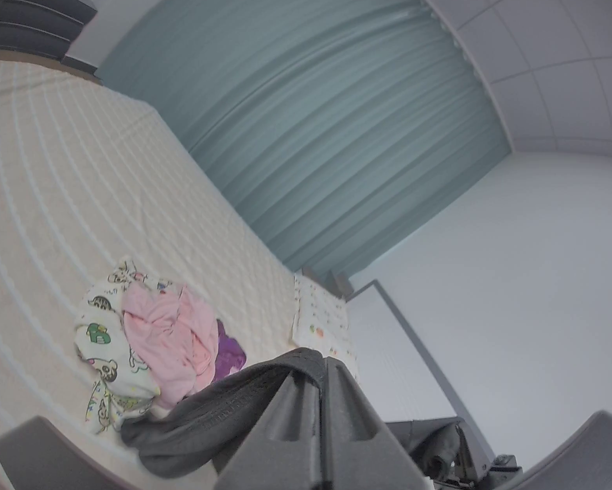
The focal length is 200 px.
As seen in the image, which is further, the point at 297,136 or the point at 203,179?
the point at 297,136

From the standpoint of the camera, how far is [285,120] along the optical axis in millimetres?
1403

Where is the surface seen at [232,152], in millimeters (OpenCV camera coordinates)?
(-574, -717, 1461)

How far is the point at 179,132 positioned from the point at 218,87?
1.536 feet

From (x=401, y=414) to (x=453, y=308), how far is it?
1.881 feet

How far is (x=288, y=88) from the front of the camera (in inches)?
52.06

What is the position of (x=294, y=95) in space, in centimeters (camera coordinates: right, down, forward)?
(-10.1, -113.1, 134.2)

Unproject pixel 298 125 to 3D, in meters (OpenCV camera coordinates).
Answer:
(-0.067, -0.900, 1.417)

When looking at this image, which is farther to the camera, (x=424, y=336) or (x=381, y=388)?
(x=424, y=336)

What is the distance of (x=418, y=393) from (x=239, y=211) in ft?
5.386

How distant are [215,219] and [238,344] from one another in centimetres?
64.9

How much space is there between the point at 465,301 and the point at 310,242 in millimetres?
1215

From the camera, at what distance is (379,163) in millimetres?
1514

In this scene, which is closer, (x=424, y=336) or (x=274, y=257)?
(x=424, y=336)

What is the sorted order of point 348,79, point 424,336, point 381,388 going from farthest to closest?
point 348,79 → point 424,336 → point 381,388

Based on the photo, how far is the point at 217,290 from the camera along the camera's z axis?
25.39 inches

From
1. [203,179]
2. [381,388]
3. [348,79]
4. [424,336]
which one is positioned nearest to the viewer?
[381,388]

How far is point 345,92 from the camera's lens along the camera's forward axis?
1335mm

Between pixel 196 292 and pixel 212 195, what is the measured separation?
73.5 centimetres

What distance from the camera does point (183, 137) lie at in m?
1.396

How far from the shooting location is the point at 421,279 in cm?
117.2

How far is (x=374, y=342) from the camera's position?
1.011 m

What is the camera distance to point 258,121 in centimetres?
139.9
